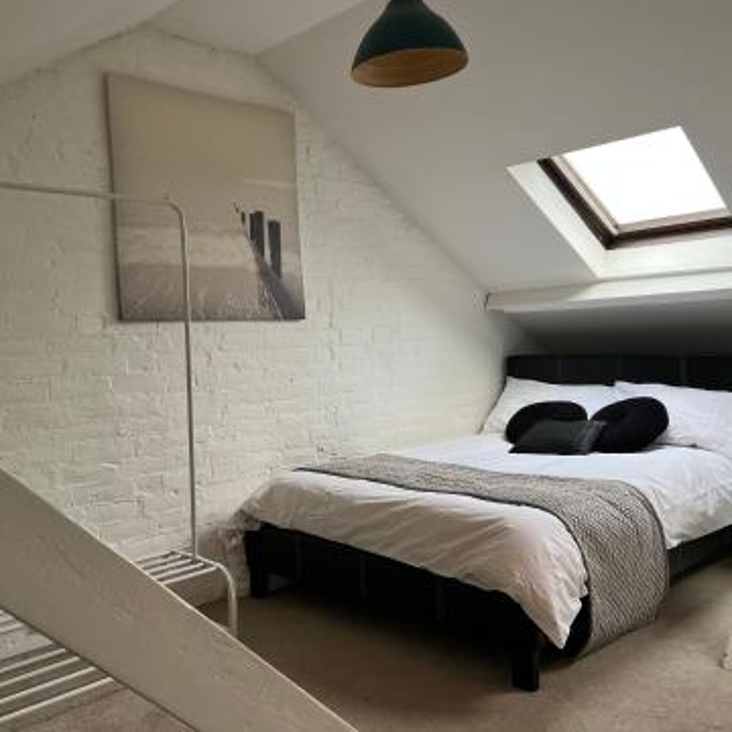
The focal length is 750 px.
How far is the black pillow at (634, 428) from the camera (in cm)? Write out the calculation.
Edge pixels: (591, 419), (669, 420)
Physical size: about 36.2 cm
Size in the image = sqrt((669 - 591)^2 + (420 - 419)^2) = 78 px
Distance = focal length * physical size / size in the image = 750 * 36.2 / 78 = 348.1 cm
